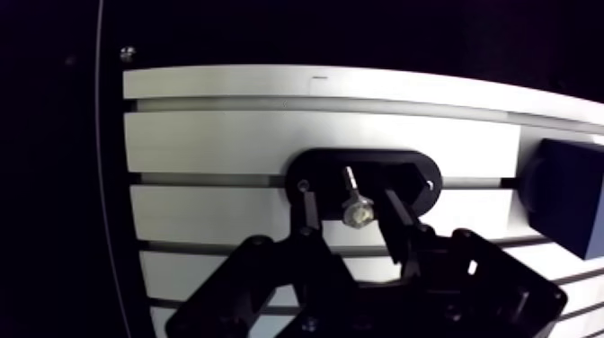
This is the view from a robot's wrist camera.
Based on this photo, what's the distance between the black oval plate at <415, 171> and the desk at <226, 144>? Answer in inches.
approx. 4.8 inches
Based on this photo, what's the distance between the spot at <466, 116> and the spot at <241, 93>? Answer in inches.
approx. 6.2 inches
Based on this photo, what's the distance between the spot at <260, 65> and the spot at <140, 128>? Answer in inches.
approx. 3.5 inches
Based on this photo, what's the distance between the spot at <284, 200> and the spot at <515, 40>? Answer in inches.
approx. 8.3 inches
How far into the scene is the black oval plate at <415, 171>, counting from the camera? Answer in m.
approx. 0.209 metres
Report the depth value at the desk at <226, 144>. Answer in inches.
approx. 8.5 inches
